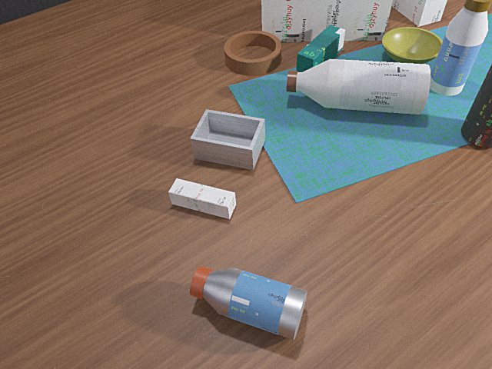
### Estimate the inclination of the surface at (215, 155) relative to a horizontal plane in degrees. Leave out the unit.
90

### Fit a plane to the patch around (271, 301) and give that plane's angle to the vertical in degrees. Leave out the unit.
76

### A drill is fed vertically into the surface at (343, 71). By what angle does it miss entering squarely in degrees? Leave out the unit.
21

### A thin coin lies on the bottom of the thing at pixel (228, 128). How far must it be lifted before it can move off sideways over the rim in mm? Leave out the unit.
32

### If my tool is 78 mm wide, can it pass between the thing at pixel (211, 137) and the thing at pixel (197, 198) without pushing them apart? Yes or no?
no

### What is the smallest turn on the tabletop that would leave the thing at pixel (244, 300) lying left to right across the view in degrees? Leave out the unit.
20

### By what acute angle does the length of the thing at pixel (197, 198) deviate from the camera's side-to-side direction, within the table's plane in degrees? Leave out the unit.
19

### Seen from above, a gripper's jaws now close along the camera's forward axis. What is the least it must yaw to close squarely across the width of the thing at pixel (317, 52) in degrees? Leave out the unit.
53

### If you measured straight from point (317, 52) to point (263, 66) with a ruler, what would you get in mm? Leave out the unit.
86

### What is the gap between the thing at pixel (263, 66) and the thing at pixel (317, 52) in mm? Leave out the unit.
37

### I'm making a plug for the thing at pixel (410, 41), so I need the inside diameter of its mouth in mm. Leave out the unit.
84

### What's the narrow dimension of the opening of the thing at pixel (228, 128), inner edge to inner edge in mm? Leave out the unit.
48

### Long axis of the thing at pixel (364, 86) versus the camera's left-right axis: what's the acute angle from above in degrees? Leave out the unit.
10

